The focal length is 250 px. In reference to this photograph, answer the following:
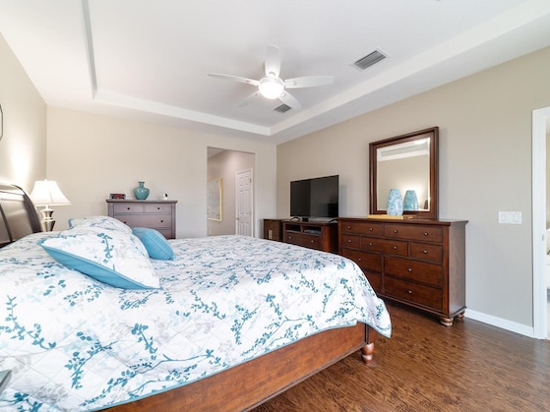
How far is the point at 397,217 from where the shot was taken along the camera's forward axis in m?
2.94

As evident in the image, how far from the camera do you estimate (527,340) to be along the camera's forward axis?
2.14 m

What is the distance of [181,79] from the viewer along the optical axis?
3122mm

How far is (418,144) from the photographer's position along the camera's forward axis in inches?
121

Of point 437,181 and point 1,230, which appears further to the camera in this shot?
point 437,181

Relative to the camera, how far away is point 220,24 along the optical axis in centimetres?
220

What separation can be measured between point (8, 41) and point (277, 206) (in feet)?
14.7

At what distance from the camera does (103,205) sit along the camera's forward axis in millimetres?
3935

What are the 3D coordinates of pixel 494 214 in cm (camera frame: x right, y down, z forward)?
(225, 9, 248)

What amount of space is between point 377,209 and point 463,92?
1673 mm

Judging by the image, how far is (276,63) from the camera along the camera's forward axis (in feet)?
7.67

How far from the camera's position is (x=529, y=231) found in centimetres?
225

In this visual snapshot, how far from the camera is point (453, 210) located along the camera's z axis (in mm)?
2784

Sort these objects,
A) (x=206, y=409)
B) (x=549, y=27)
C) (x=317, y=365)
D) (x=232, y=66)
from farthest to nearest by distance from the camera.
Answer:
(x=232, y=66), (x=549, y=27), (x=317, y=365), (x=206, y=409)

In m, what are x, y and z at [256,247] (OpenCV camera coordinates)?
(-0.18, 0.40, 2.36)

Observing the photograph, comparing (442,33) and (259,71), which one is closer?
(442,33)

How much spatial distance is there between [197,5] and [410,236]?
117 inches

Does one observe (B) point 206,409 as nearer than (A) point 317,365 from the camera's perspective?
Yes

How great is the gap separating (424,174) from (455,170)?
0.31 m

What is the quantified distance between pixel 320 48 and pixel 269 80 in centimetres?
64

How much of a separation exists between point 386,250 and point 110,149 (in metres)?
4.32

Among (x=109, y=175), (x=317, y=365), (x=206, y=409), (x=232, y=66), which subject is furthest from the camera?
(x=109, y=175)

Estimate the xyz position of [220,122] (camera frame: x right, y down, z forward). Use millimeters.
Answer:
(-961, -1488, 4424)
